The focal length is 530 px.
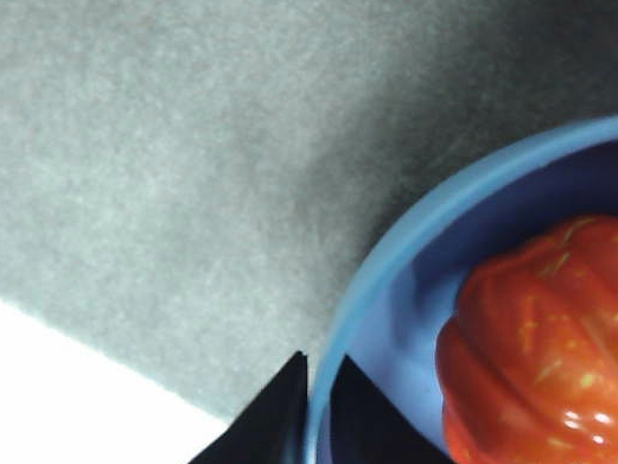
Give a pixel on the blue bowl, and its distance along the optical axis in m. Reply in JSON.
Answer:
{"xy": [425, 211], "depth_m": 0.092}

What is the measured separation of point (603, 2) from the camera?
12.8cm

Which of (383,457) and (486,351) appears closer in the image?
(383,457)

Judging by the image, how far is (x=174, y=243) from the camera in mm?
145

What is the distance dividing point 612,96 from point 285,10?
84 millimetres

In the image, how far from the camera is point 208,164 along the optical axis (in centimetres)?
13.8

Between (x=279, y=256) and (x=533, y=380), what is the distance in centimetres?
7.5

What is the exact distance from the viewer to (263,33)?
0.422 ft

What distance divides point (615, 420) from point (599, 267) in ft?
0.090

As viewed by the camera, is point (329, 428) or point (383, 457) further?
point (329, 428)

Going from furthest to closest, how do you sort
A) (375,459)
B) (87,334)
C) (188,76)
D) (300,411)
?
(87,334)
(188,76)
(300,411)
(375,459)

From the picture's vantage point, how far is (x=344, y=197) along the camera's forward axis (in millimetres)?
142

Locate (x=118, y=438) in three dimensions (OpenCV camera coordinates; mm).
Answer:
(-59, 63, 165)

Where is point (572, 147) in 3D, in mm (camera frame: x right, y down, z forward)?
(41, -13, 83)

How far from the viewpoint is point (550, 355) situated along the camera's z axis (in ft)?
0.297

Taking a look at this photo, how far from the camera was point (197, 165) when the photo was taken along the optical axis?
13.9 centimetres

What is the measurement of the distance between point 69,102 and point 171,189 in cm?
3.2

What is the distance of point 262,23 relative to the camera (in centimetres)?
12.8

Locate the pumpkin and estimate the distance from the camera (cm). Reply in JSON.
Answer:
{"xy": [562, 354], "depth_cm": 9.0}
